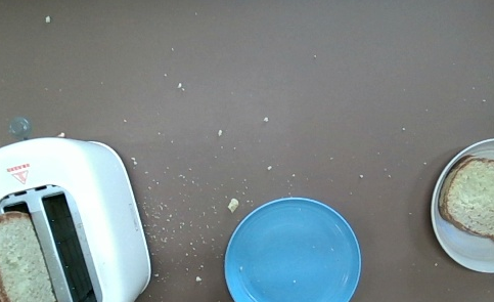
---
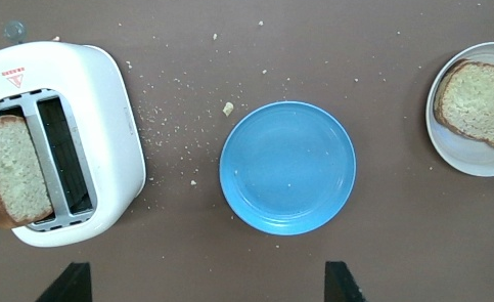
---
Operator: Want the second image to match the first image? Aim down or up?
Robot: up
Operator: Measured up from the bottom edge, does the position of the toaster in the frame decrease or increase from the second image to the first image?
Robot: decrease
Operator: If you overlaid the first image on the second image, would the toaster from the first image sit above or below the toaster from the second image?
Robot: below
